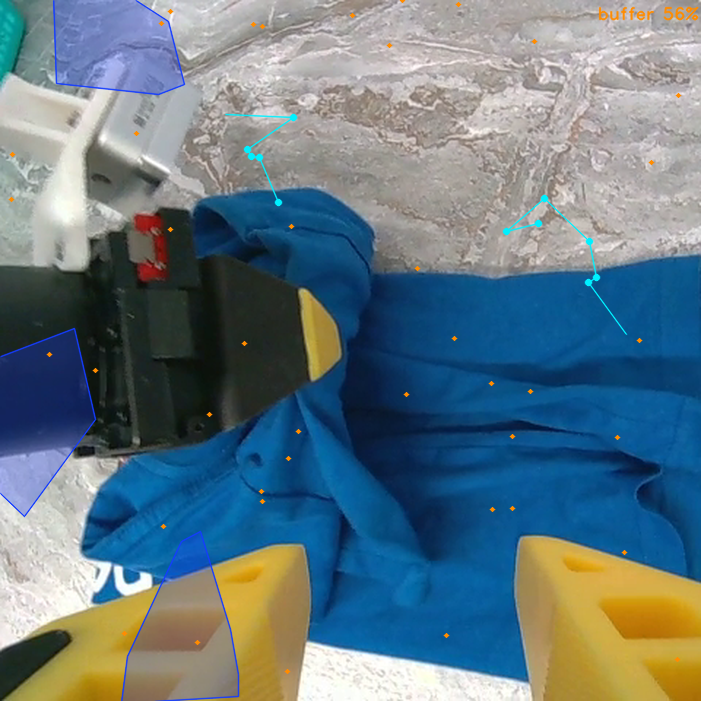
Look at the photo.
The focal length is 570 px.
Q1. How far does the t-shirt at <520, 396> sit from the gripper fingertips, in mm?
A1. around 194mm

